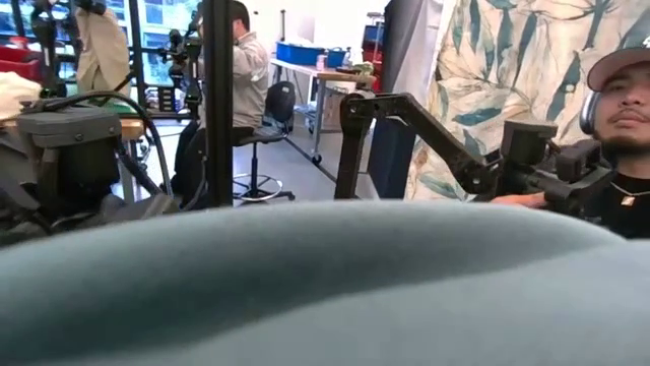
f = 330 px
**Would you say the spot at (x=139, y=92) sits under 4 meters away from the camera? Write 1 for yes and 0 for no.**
1

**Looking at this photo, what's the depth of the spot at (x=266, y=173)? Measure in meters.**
The camera is 3.14 meters from the spot at (x=266, y=173).

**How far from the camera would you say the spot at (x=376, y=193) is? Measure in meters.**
The spot at (x=376, y=193) sits about 2.85 meters away.

